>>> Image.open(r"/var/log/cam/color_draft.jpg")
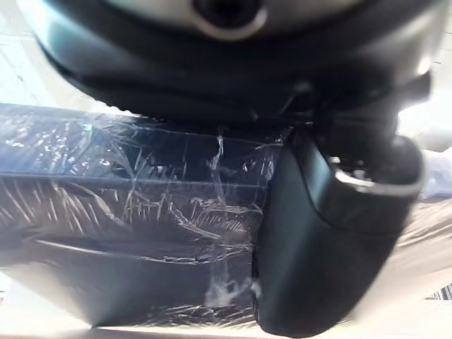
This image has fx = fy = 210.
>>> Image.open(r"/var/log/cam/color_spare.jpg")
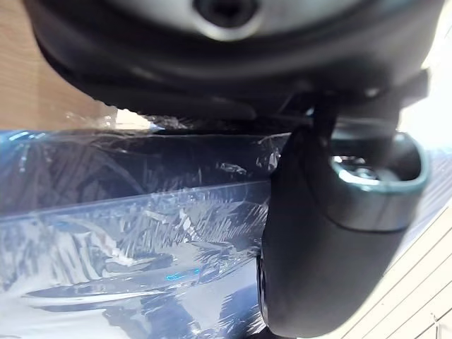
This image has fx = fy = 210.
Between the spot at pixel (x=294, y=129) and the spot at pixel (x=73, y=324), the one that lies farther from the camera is the spot at pixel (x=73, y=324).
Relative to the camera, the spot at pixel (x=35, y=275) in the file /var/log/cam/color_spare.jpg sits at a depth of 8 cm.
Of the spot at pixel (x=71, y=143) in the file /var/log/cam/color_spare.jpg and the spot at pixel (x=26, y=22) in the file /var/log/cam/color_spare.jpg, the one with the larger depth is the spot at pixel (x=26, y=22) in the file /var/log/cam/color_spare.jpg.
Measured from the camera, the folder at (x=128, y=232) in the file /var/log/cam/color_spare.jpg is 8 cm away.
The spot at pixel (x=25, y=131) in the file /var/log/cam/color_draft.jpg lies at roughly 6 cm from the camera.
